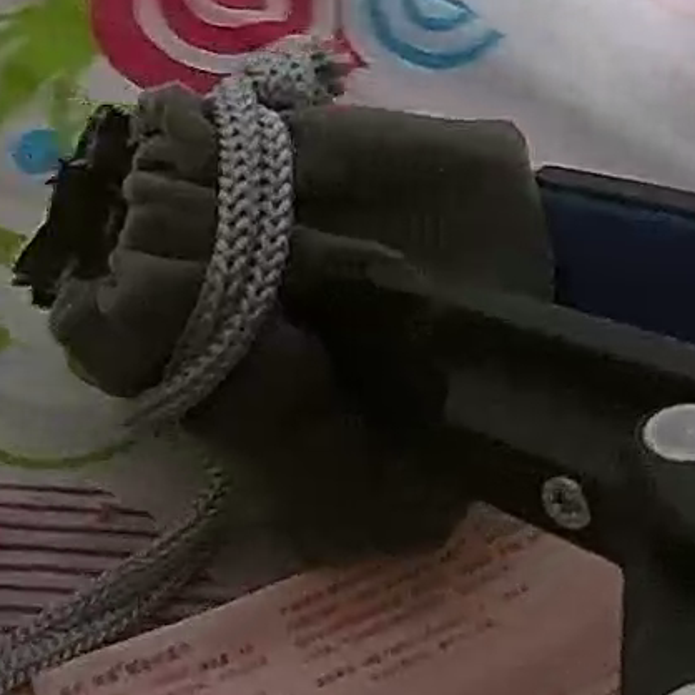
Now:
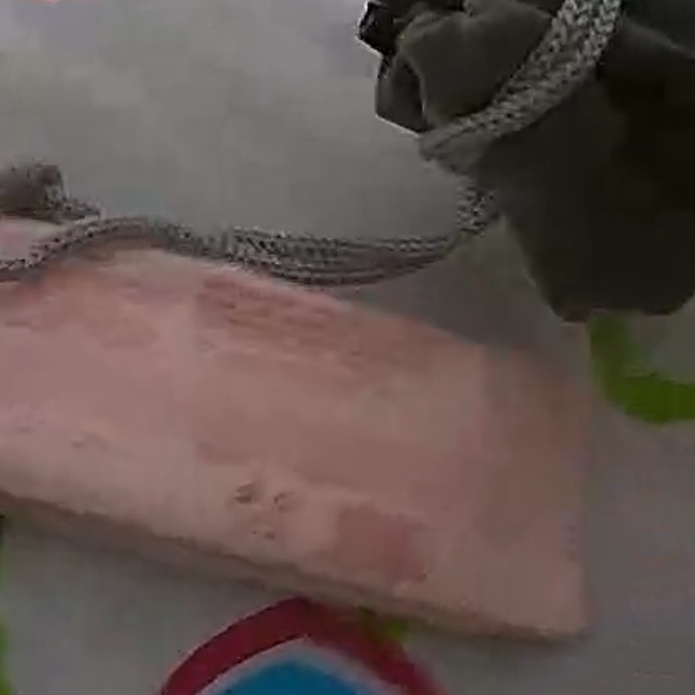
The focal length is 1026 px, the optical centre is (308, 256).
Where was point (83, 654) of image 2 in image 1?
out of view
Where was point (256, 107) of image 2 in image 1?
hidden
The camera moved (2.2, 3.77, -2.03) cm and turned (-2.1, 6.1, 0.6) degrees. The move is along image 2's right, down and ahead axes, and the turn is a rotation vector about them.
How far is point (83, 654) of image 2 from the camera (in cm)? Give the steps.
In image 1: out of view, so can't triangulate
Estimated depth ≈ 11.5 cm
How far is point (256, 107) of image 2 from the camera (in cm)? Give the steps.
In image 1: hidden, so can't triangulate
Estimated depth ≈ 16.6 cm
